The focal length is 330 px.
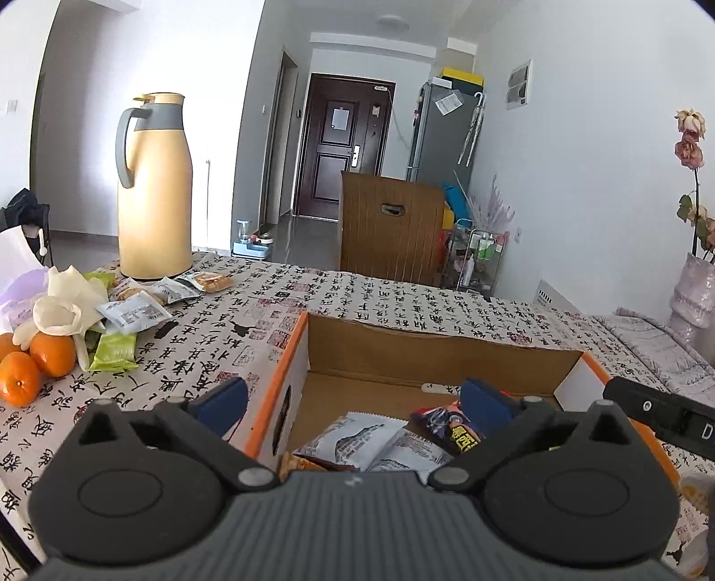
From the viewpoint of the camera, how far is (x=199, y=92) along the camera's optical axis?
212.7cm

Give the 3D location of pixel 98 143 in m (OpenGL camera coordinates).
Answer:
(-2.447, 1.472, -2.229)

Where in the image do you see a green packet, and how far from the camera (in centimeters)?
[114, 351], 27.9 centimeters

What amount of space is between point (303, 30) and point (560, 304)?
159.61 inches

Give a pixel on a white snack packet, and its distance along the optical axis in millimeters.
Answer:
(358,440), 229 millimeters

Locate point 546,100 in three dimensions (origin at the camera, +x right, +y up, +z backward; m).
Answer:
(1.100, 1.131, -1.432)

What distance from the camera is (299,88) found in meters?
3.669

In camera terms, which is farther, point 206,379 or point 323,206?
point 323,206

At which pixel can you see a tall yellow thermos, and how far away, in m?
(154,188), 0.433 m

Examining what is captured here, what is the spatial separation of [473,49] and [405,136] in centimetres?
168.0

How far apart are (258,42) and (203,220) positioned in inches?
62.86

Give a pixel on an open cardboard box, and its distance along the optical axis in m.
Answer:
(425, 353), 0.332 m

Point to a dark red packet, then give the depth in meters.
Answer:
(447, 429), 0.251 meters

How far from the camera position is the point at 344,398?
0.316m

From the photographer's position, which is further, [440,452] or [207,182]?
[207,182]

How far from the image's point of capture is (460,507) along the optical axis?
49 millimetres

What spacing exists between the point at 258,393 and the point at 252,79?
9.127 ft

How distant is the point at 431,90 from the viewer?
2511 mm

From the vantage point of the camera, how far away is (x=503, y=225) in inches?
79.28

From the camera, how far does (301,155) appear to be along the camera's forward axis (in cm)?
437.9

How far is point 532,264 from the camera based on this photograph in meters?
1.599

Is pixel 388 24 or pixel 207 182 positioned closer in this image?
pixel 207 182
